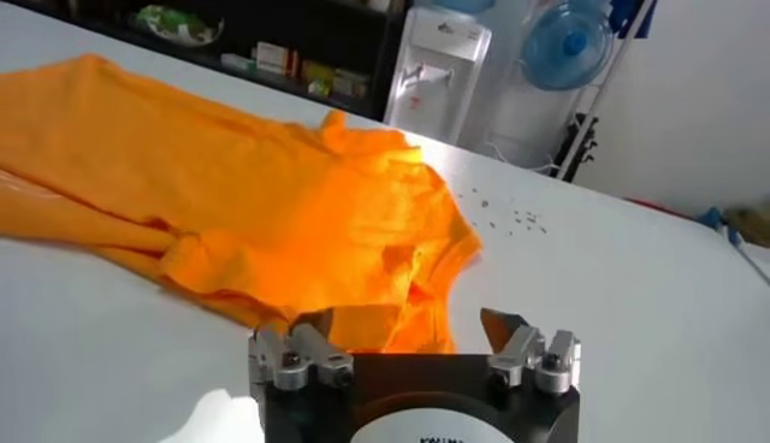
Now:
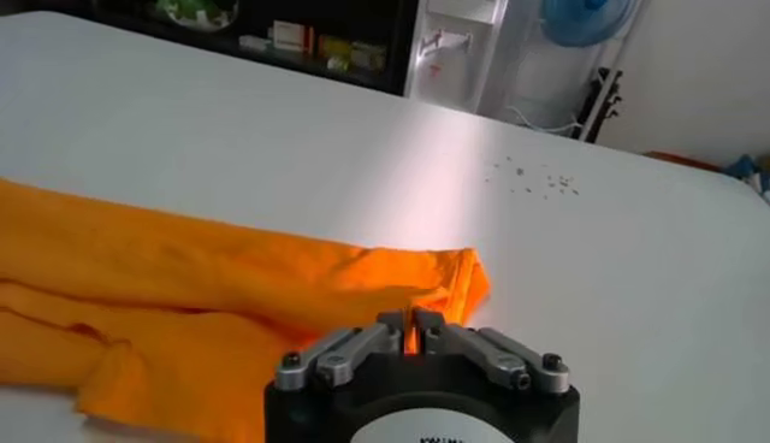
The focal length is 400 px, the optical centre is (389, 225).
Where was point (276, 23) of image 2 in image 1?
[260, 44]
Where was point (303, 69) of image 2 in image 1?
[283, 88]
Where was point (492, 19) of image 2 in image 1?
[474, 57]
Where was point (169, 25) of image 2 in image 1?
[149, 36]
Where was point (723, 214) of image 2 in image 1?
[697, 264]
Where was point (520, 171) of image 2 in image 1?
[485, 203]
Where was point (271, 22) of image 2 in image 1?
[255, 42]
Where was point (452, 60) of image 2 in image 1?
[433, 94]
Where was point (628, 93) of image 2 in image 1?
[603, 140]
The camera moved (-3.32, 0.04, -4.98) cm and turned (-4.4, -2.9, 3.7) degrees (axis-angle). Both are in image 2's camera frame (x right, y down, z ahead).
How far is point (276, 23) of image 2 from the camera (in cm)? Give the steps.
Same point in image 1: (260, 44)
Lens distortion: small
With the camera's turn undone = (260, 44) rotated by (4.4, 2.9, -3.7) degrees = (265, 17)
Shift in x = 265 - 276 = -11 px
Pixels from centre = 265 - 389 = -124 px
Depth = (focal length · move right - pixels from centre · move ahead) / shift = (400 · (-3.32) - (-124) · (-4.98)) / (-11) = (-1328 - 617.52) / (-11) = -1945.52 / (-11) = 176.9 cm
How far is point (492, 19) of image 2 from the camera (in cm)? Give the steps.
Same point in image 1: (474, 57)
Lens distortion: small
With the camera's turn undone = (474, 57) rotated by (4.4, 2.9, -3.7) degrees = (486, 11)
Shift in y = 11 - 19 = -8 px, too small to triangulate
Depth ≈ 134.1 cm
